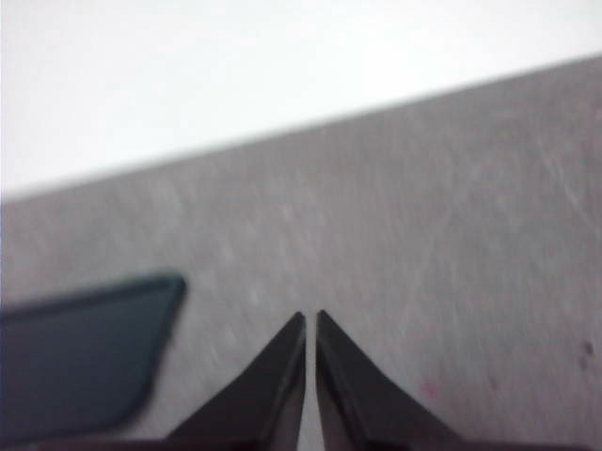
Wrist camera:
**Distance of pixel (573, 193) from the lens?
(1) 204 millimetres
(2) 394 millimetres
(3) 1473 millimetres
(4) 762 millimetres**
2

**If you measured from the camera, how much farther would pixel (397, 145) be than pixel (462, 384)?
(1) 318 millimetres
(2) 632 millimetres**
1

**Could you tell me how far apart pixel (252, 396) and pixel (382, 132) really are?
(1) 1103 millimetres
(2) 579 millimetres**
2

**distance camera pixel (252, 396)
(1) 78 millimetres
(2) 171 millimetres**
1

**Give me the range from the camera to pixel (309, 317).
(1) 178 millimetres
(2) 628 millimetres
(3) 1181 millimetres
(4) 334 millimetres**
4

